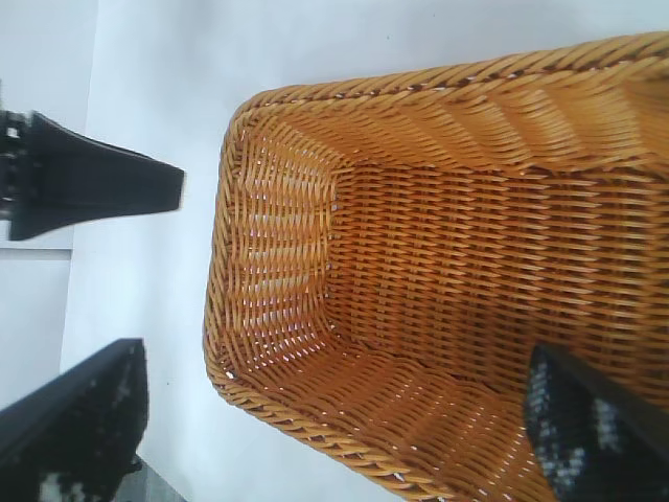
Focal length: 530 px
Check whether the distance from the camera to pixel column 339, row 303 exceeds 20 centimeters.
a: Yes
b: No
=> a
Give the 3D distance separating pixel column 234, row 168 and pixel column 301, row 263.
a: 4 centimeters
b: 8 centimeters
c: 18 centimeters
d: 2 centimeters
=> b
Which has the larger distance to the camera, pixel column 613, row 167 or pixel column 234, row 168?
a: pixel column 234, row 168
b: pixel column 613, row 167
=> a
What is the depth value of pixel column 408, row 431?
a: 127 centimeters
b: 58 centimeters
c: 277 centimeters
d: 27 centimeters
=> d
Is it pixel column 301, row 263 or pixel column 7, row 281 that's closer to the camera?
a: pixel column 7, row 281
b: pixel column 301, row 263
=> b
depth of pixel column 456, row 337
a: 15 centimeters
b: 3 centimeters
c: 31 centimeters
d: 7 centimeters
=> c
